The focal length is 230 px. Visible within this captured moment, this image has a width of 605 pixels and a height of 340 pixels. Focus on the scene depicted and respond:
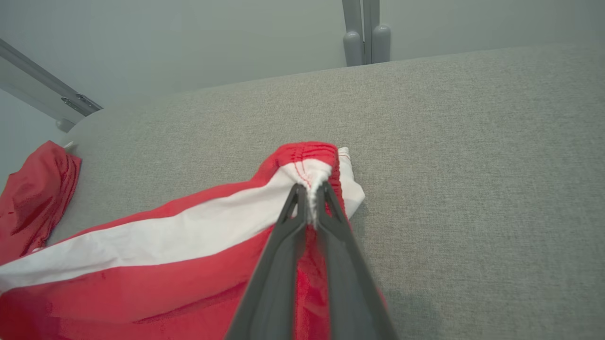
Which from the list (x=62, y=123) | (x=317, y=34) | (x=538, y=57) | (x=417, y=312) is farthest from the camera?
(x=62, y=123)

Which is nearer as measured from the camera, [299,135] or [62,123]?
[299,135]

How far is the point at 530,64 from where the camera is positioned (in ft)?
0.790

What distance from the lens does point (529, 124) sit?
205mm

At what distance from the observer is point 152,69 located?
27.22 inches

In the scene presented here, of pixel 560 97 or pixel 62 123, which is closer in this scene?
pixel 560 97

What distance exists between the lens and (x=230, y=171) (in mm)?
269

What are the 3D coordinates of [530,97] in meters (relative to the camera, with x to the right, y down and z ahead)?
(0.224, -0.070, 0.219)

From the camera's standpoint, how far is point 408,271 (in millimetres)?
177

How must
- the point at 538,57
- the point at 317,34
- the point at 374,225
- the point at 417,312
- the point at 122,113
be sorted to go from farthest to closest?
the point at 317,34 → the point at 122,113 → the point at 538,57 → the point at 374,225 → the point at 417,312

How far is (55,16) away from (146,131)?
55.9 centimetres

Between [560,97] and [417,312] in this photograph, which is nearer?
[417,312]

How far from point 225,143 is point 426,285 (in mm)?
256

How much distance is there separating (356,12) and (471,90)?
36.6cm

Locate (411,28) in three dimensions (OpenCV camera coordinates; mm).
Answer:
(245, -315, 511)

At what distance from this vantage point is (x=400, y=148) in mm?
227

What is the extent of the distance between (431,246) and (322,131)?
0.503ft

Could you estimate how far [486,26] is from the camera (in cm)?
47.6

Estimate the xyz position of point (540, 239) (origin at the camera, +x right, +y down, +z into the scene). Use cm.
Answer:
(17.6, 5.2, 16.4)

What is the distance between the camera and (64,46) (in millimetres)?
640

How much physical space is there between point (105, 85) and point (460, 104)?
102.0cm

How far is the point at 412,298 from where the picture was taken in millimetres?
169

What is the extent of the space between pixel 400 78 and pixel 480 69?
0.280 feet
